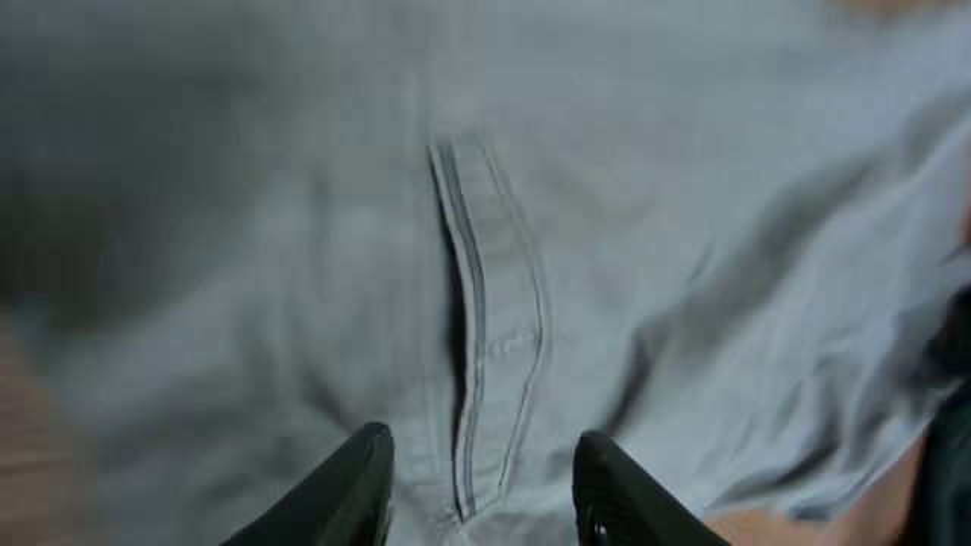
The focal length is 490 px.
The side of the gripper that the grey cloth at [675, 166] is on is the right.
Measured along the approach axis, the fingertips are short of the grey cloth by 161 millimetres.
To face the grey cloth head-on, the arm should shift in its camera frame up.
